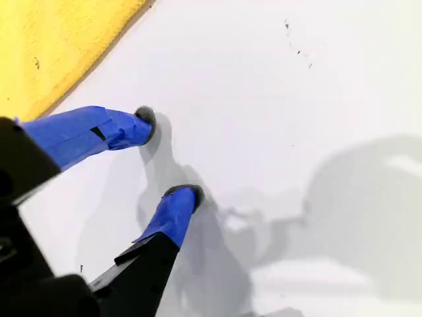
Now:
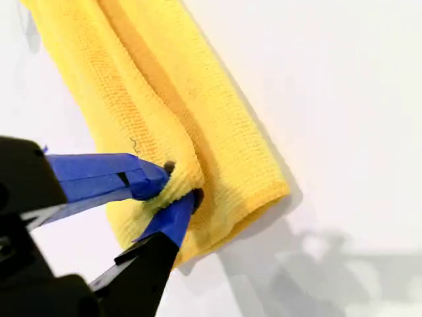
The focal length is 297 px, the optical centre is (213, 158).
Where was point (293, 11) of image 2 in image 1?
out of view
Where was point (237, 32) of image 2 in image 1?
out of view
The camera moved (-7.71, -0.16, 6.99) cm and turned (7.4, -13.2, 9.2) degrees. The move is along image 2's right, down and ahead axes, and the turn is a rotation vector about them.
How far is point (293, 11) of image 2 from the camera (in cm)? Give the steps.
In image 1: out of view, so can't triangulate
Estimated depth ~ 15.1 cm
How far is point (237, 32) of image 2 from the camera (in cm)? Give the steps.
In image 1: out of view, so can't triangulate
Estimated depth ~ 16.7 cm
